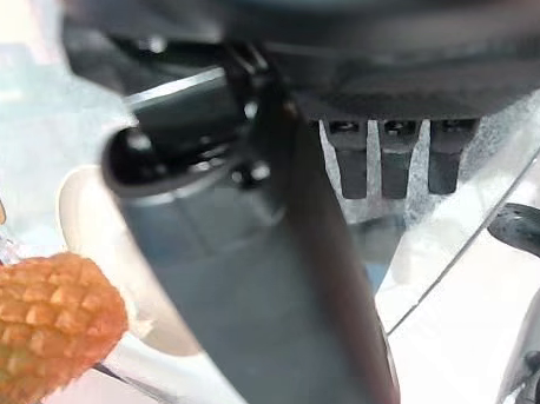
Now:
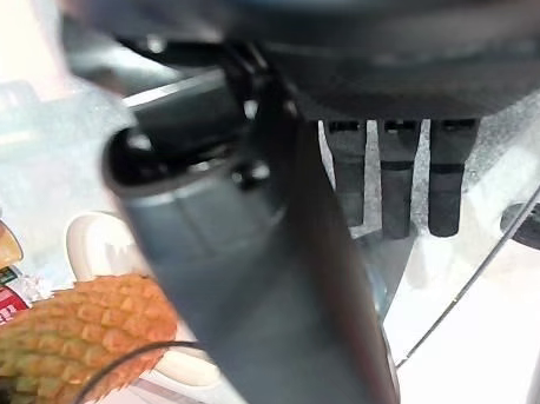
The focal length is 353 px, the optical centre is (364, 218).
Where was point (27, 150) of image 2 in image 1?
[22, 109]
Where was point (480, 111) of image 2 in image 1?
on the gripper
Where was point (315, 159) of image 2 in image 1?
on the gripper
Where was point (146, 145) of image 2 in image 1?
on the gripper
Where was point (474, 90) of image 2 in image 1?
on the gripper
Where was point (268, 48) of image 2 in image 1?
on the gripper
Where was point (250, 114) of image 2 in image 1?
on the gripper
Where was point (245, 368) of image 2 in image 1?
on the gripper
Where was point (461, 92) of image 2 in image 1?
on the gripper
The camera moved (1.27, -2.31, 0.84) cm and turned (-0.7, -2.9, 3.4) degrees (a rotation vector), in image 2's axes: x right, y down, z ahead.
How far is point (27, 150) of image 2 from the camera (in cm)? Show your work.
Match in image 1: (22, 109)
Lens distortion: small
Corrected for the turn = (22, 109) rotated by (0.7, 2.9, -3.4) degrees = (48, 129)
Disparity in x = 48 - 27 = 21 px
Pixels from centre = 48 - 364 = -316 px
Depth = (focal length * move right - pixels from centre * move ahead) / disparity = (353 * 1.27 - (-316) * 0.84) / 21 = (448.31 - (-265.44)) / 21 = 713.75 / 21 = 34.0 cm
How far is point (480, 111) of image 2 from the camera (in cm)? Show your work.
Match in image 1: it moves with the camera, so can't triangulate
Depth by eye ≈ 7.8 cm
